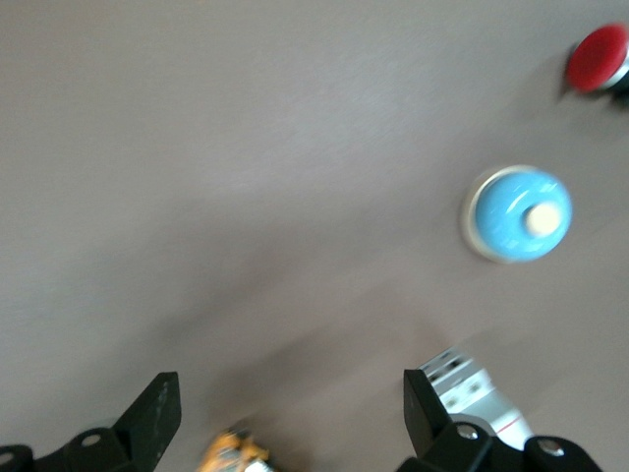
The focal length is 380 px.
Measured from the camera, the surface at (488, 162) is 261 mm away.
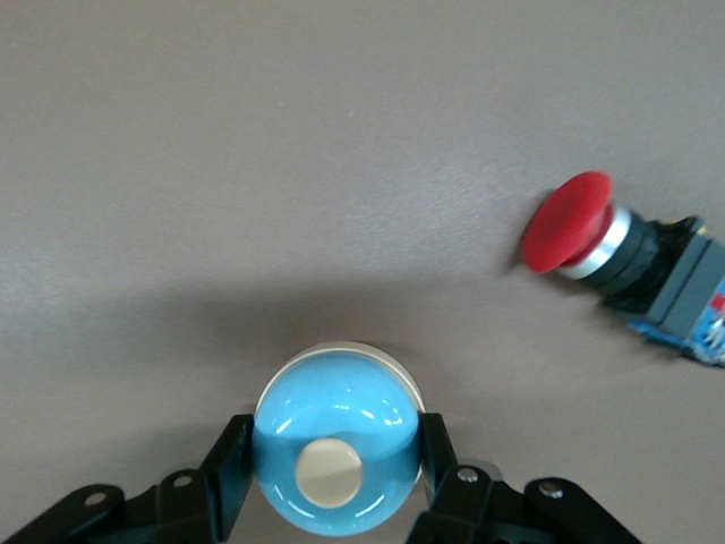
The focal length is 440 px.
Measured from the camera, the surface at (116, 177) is 166 mm away.
